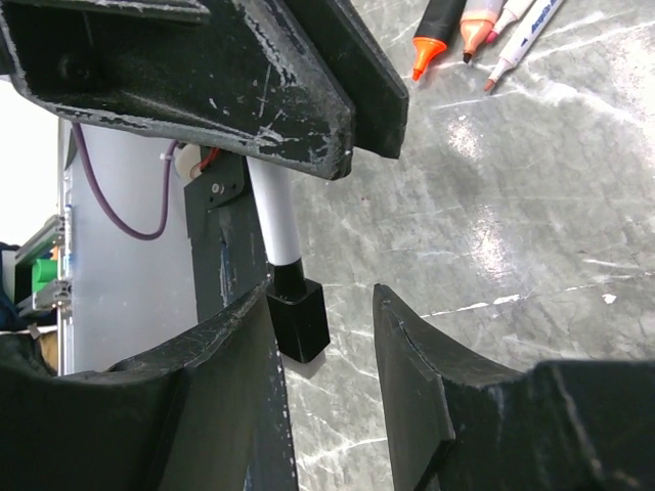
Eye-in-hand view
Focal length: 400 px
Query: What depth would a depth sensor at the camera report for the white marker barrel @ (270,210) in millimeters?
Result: 99 mm
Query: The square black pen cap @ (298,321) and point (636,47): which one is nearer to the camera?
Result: The square black pen cap @ (298,321)
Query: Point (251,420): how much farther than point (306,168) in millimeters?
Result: 37 mm
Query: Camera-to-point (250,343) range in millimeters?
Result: 111 mm
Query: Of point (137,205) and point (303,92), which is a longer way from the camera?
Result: Point (137,205)
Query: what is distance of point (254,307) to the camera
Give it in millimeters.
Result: 120 mm
